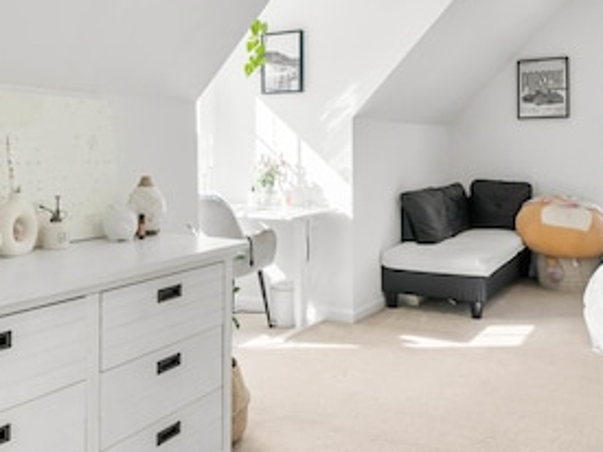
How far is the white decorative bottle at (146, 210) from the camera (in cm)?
252.1
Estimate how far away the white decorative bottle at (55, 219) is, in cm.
222.7
